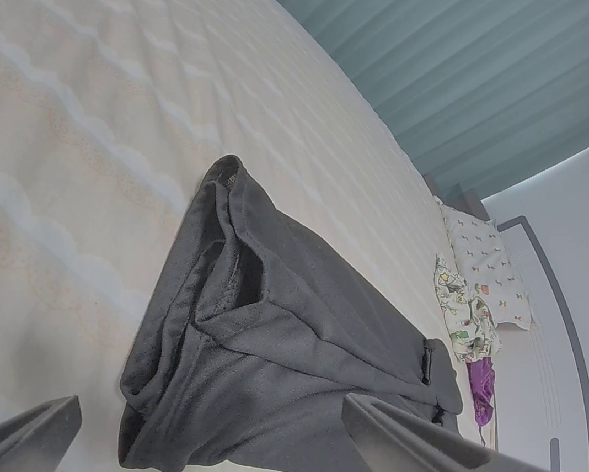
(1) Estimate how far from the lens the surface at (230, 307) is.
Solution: That's 14.8 centimetres.
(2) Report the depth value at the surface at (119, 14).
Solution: 20.9 centimetres or so.
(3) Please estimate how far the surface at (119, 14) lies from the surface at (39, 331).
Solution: Close to 30.0 centimetres.
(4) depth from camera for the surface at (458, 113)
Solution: I'd say 158.4 centimetres.
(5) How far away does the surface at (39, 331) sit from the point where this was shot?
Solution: Somewhere near 8.1 centimetres.
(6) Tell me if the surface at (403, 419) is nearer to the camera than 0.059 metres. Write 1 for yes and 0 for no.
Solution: 0
